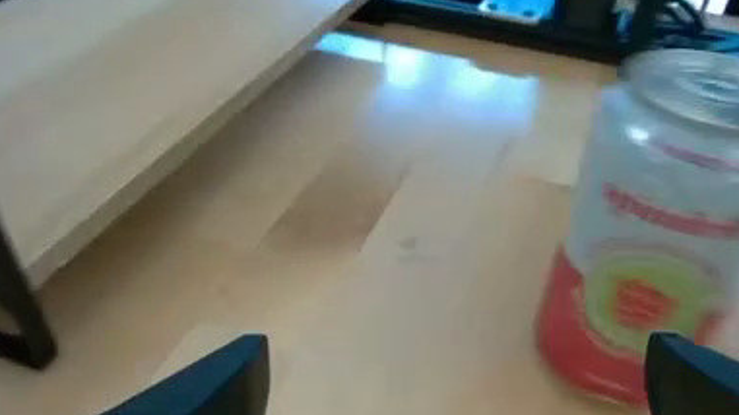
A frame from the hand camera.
The distance from the camera to pixel (127, 384) comes out to 24 cm.
Pixel (544, 272) appears at a camera distance of 30 cm.
Comparing how far pixel (107, 266) and pixel (268, 76) are from the camera, the nearer is pixel (107, 266).
In camera coordinates, pixel (528, 388) has a depth of 24 cm.
